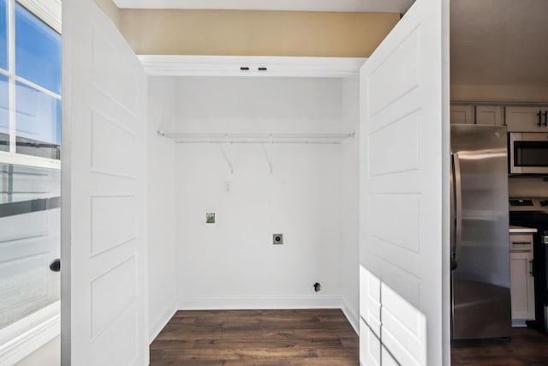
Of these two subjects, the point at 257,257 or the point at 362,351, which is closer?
the point at 362,351

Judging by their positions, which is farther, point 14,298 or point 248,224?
point 248,224

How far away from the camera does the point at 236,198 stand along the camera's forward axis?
10.6 feet

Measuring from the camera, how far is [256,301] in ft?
10.5

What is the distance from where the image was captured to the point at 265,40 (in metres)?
2.09

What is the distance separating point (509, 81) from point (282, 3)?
289 centimetres

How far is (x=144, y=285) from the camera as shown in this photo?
79.3 inches

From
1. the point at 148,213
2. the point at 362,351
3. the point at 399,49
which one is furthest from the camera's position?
the point at 148,213

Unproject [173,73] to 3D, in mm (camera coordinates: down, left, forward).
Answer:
(-775, 712, 2105)

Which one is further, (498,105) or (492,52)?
(498,105)

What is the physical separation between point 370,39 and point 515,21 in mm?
1149

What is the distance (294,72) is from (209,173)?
1549mm

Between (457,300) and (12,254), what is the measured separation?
115 inches

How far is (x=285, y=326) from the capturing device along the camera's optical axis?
2762 millimetres

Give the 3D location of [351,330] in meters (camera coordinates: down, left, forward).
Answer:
(1.32, -0.70, 2.67)

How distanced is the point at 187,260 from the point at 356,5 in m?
2.78

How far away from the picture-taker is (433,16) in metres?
1.22

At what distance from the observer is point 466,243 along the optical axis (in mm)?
2418

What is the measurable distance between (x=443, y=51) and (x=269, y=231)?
2.41 metres

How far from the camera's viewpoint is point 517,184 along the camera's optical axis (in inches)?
130

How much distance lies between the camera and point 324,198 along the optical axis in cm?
326

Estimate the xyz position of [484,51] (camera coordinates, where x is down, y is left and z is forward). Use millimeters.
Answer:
(-1198, -1909, 2703)

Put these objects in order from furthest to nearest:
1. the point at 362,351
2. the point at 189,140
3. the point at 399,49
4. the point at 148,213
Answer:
1. the point at 189,140
2. the point at 148,213
3. the point at 362,351
4. the point at 399,49
